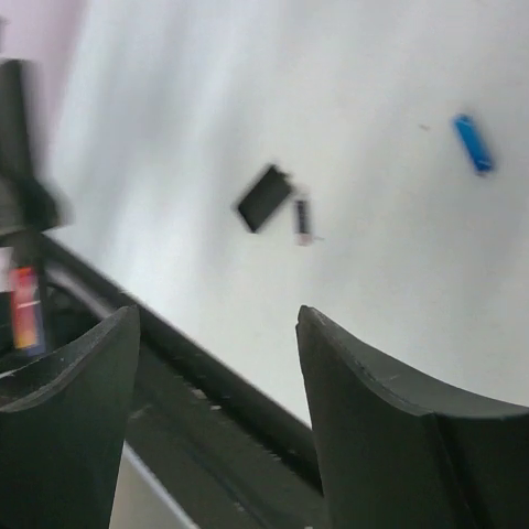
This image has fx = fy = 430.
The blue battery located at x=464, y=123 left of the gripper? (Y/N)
N
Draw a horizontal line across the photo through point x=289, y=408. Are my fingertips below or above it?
above
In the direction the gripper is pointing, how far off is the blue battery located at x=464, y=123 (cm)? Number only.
16.9
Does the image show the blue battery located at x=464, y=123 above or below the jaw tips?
above
